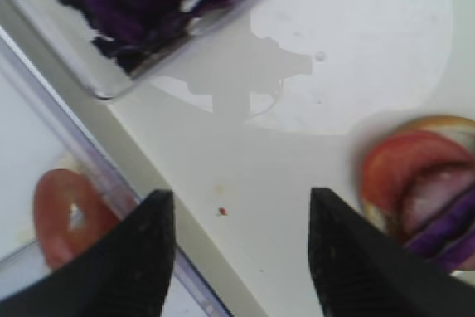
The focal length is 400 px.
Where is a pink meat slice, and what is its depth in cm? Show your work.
Pixel: (434, 188)
Endpoints: (400, 221), (463, 163)
Size in pixels = sqrt((463 - 400)^2 + (221 - 163)^2) = 86 px
Real size: about 4.5 cm
Depth = focal length * real size / size in pixels = 400 * 4.5 / 86 = 20.9 cm
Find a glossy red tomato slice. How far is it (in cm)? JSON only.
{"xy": [74, 217], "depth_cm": 20.7}
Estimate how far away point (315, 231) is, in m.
0.111
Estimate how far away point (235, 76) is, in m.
0.227
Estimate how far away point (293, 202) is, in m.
0.252
